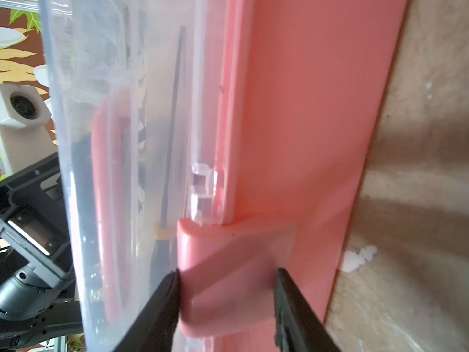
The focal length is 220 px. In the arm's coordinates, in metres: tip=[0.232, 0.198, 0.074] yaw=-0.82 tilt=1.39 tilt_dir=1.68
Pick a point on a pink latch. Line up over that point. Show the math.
Pink latch: at (232, 256)
Where the gripper would land: (314, 277)
Gap right in the image ≈ 0.015 m (measured in the arm's xy plane; from this camera angle, the point appears left of the landing spot)
Gap up in the image ≈ 0.015 m
Image right, in the arm's axes = (cos(yaw), sin(yaw)) = (cos(-0.82), sin(-0.82)) = (0.682, -0.731)
Image up, in the arm's axes = (-sin(yaw), cos(yaw)) = (0.731, 0.682)
Move = gap right × image right + gap up × image up = 0.015 × (0.682, -0.731) + 0.015 × (0.731, 0.682) = (0.021, -0.001) m
Target = tip + move = (0.232, 0.198) + (0.021, -0.001) = (0.253, 0.197) m
Distance to move = √(0.021² + (-0.001)²) = 0.021 m
Already lined up (within 0.02 m)? 0.021 ≥ 0.02, so no
